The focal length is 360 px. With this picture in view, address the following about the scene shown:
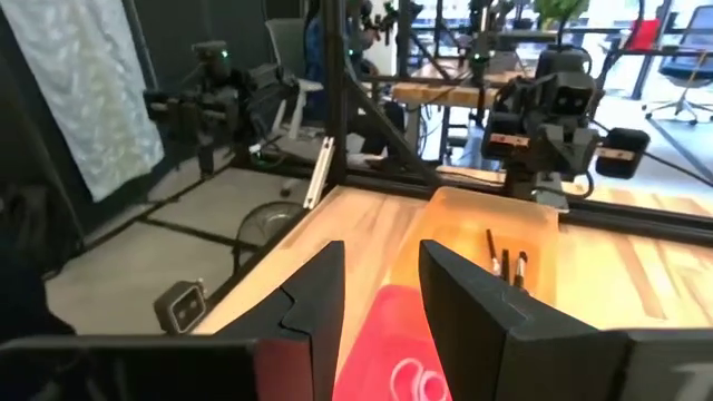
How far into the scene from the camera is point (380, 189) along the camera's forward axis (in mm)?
759

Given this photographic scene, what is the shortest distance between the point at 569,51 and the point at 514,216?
0.26 metres

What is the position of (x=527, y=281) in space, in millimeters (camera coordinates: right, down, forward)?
(241, 115, 502)

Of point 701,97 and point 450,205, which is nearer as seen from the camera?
point 450,205

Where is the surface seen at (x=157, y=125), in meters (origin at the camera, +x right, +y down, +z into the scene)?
(-0.391, -0.145, 0.715)

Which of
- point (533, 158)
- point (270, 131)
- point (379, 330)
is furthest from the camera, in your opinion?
point (270, 131)

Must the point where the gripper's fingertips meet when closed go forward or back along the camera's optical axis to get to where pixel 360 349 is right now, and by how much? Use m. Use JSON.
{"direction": "forward", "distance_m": 0.249}

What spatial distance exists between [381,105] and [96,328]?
5.493 ft

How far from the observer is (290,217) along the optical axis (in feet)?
2.24

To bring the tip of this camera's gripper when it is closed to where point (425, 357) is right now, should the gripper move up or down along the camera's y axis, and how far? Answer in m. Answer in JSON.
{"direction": "down", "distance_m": 0.156}

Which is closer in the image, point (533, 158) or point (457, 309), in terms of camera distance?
point (457, 309)

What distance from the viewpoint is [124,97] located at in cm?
237.8

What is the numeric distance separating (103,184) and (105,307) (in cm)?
87.4

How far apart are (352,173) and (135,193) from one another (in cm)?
229.6

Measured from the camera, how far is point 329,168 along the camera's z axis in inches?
30.62

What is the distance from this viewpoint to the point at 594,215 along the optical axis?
0.63 meters

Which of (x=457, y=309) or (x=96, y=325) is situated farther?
(x=96, y=325)

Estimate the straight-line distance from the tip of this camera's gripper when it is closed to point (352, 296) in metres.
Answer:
0.39

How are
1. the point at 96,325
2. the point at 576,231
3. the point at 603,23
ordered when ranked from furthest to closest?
1. the point at 603,23
2. the point at 96,325
3. the point at 576,231

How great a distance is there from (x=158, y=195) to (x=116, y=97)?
0.73 meters

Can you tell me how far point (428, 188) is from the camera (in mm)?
727

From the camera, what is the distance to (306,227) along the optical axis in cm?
64.2

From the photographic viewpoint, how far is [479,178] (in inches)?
31.16

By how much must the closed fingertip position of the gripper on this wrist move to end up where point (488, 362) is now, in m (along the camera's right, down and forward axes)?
(0.014, 0.011, -0.043)

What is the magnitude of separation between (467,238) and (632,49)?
4177mm

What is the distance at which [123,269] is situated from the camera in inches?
74.58

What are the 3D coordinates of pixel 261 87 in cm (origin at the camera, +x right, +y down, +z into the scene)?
(-22.3, -26.6, 86.4)
